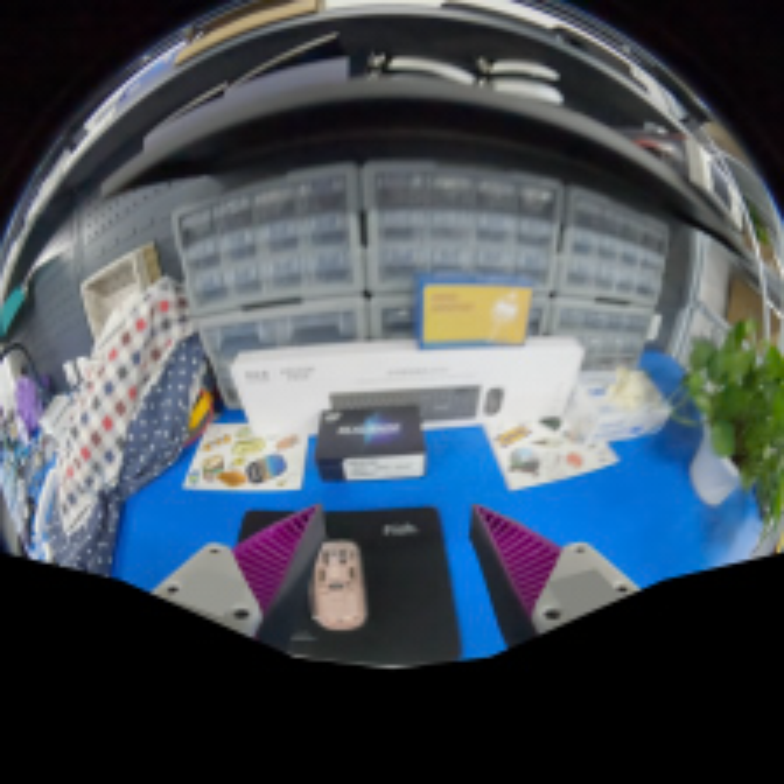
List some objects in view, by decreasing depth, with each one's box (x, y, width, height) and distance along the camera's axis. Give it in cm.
1. clear plastic drawer cabinet: [546, 298, 108, 73], 47.3 cm
2. sticker sheet: [186, 424, 122, 66], 44.4 cm
3. clear plastic drawer cabinet: [200, 298, 168, 112], 43.7 cm
4. clear plastic drawer cabinet: [368, 294, 182, 46], 43.7 cm
5. white keyboard box: [231, 336, 353, 98], 43.0 cm
6. sticker sheet: [486, 420, 134, 70], 42.7 cm
7. black box: [315, 406, 112, 74], 39.6 cm
8. clear plastic drawer cabinet: [556, 189, 112, 115], 37.3 cm
9. yellow and blue box: [416, 273, 116, 77], 36.8 cm
10. clear plastic drawer cabinet: [175, 164, 189, 151], 36.2 cm
11. clear plastic drawer cabinet: [364, 161, 200, 133], 35.2 cm
12. black mouse pad: [238, 508, 224, 157], 28.4 cm
13. pink computer mouse: [312, 539, 56, 91], 26.0 cm

